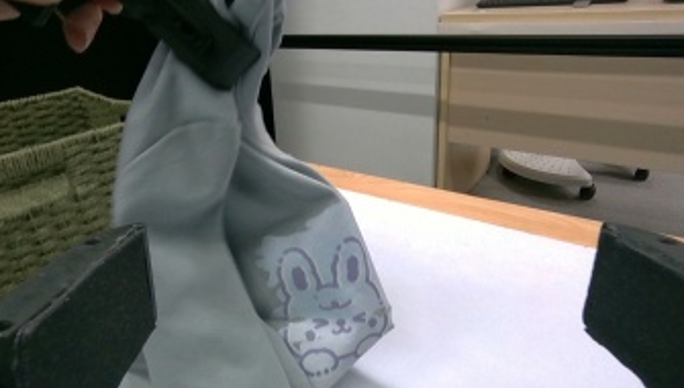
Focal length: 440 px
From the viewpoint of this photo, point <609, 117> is 1.270m away.
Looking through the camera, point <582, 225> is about 0.480m away.
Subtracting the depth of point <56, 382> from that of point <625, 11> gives 1.109m.
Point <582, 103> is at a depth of 1.292m.
